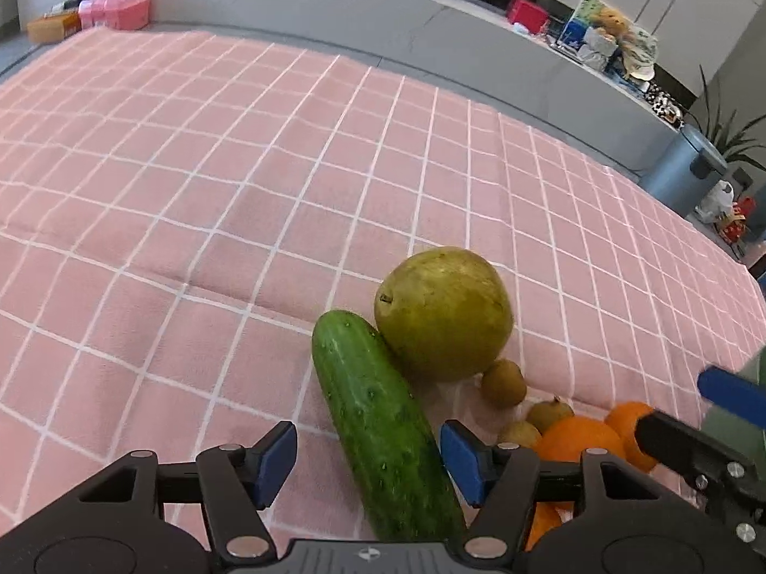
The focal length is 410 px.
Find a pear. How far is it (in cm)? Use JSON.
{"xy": [445, 313], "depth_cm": 16.0}
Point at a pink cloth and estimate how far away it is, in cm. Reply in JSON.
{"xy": [149, 215], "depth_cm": 22.9}
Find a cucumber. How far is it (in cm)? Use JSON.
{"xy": [383, 432], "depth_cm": 14.8}
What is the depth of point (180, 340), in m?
0.20
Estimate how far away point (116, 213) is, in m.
0.22
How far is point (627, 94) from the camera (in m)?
1.14
